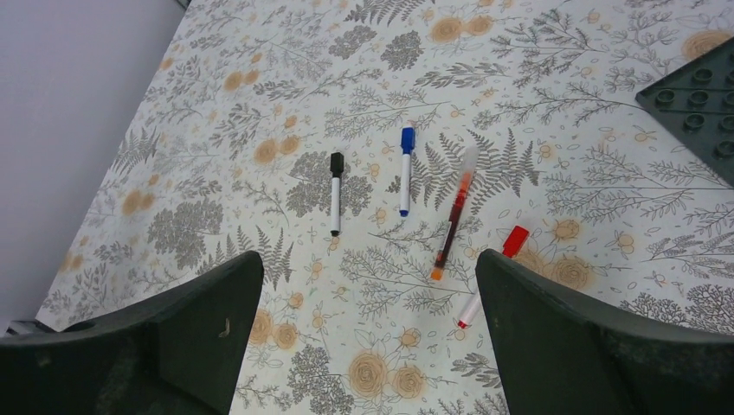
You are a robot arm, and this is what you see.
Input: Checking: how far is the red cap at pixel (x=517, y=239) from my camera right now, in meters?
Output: about 0.334 meters
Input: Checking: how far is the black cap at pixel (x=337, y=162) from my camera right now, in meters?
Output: about 0.451 meters
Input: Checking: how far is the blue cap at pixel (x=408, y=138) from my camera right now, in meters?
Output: about 0.420 meters
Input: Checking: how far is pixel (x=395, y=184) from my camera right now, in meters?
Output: about 0.420 meters
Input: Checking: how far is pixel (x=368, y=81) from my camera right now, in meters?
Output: about 0.491 meters
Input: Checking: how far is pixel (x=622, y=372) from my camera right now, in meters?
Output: about 0.062 meters
